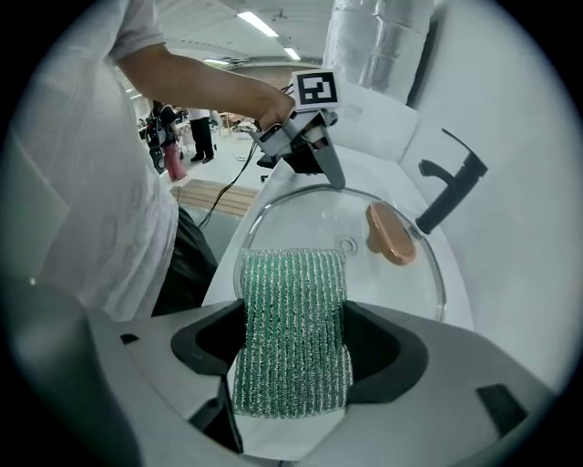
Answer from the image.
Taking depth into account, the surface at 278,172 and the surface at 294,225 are 148 mm apart.
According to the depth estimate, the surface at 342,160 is 388 mm from the camera.
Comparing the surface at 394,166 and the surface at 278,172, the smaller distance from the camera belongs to the surface at 278,172.
